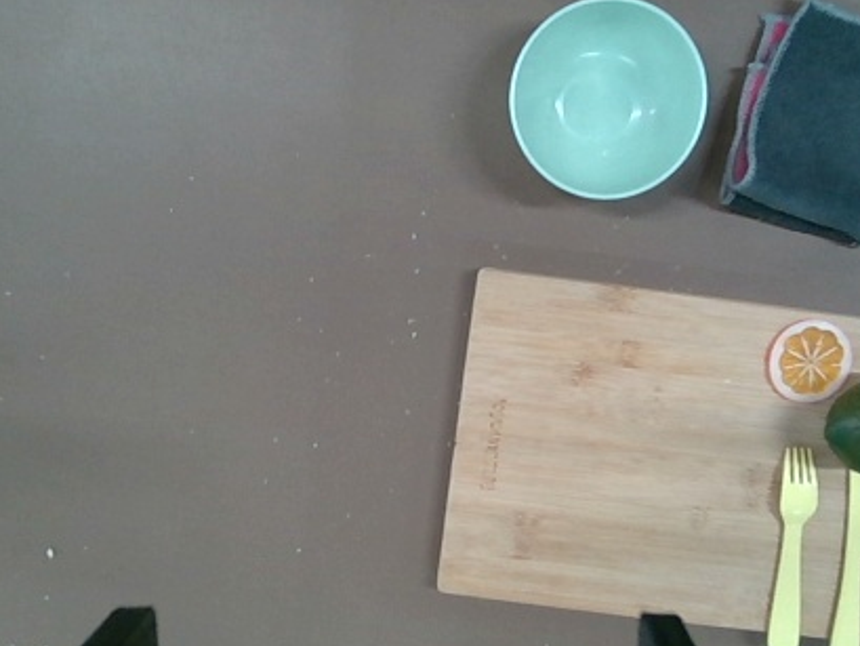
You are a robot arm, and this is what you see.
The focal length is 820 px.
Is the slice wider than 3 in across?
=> no
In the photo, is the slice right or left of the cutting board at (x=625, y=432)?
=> right
